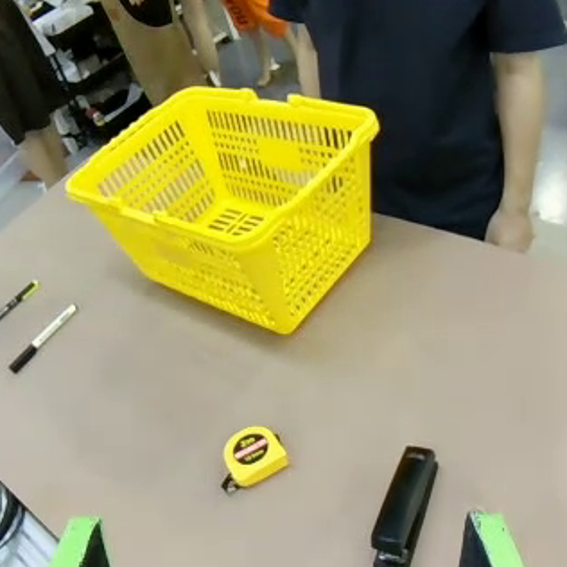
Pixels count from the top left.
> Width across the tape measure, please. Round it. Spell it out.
Six centimetres
